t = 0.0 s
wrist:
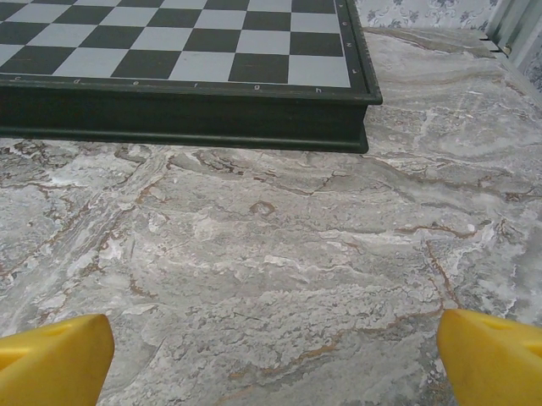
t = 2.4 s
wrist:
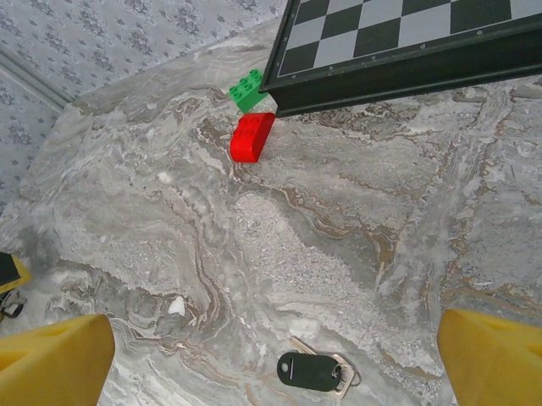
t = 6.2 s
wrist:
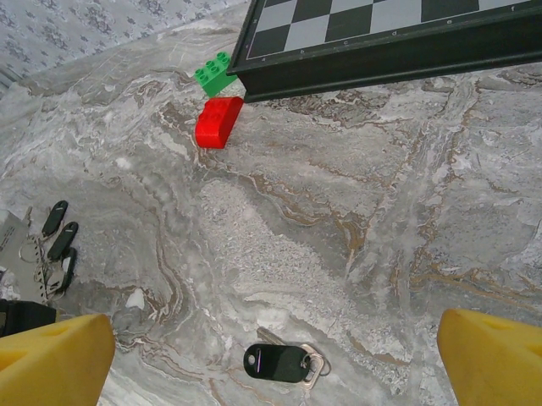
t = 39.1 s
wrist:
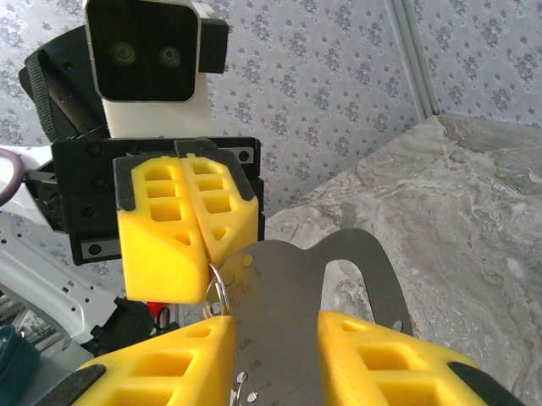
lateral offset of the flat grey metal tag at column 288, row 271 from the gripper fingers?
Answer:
0.005 m to the right.
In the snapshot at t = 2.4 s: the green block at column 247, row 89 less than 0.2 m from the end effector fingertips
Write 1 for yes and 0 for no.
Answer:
0
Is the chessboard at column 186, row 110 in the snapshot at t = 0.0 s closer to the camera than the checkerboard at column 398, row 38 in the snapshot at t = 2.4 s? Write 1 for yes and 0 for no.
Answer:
1
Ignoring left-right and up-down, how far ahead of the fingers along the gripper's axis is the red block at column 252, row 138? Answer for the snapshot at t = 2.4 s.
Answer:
0.277 m.
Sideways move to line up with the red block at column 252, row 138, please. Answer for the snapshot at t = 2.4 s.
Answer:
0.020 m to the left.
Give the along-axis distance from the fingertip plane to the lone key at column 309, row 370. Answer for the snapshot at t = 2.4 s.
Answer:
0.088 m.
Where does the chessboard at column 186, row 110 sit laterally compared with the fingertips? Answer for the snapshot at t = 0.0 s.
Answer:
0.057 m to the left.
